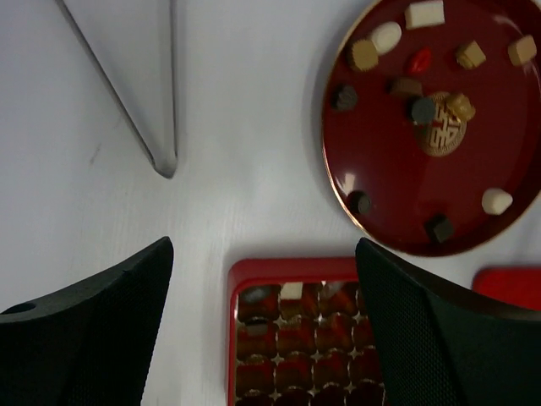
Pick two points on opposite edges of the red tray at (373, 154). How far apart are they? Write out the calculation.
Real size ≈ 25.2 cm
Opposite edges: (431, 27), (431, 255)
Size in the image = 255 - 27 = 228 px
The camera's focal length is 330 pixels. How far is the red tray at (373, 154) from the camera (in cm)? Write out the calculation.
Distance from the camera = focal length · real size / size in the image = 330 · 25.2 / 228 = 36.5 cm
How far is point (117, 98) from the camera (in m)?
0.309
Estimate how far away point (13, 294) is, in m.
0.326
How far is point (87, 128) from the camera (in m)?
0.310
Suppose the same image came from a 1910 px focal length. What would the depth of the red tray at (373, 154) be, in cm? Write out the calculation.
Distance from the camera = focal length · real size / size in the image = 1910 · 25.2 / 228 = 211.1 cm
